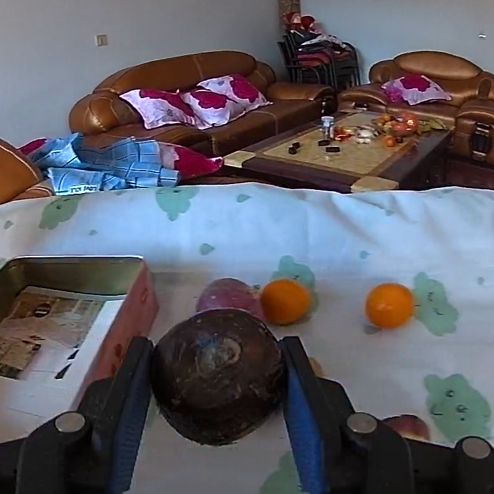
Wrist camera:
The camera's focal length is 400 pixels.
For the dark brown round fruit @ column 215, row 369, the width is 4 centimeters.
